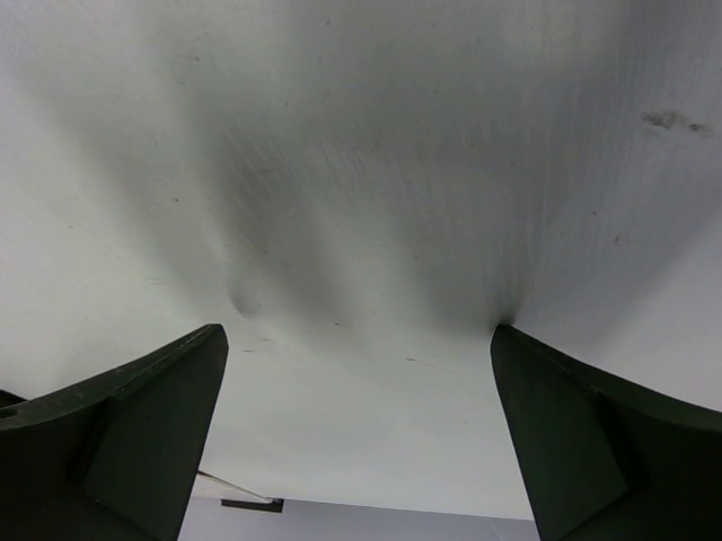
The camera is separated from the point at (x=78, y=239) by 13.5 cm.
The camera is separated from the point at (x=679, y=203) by 9.4 cm.
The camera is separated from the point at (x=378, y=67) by 7.8 cm.
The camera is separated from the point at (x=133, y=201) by 11.7 cm.
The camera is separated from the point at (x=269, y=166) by 10.1 cm.
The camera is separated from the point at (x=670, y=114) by 7.8 cm.
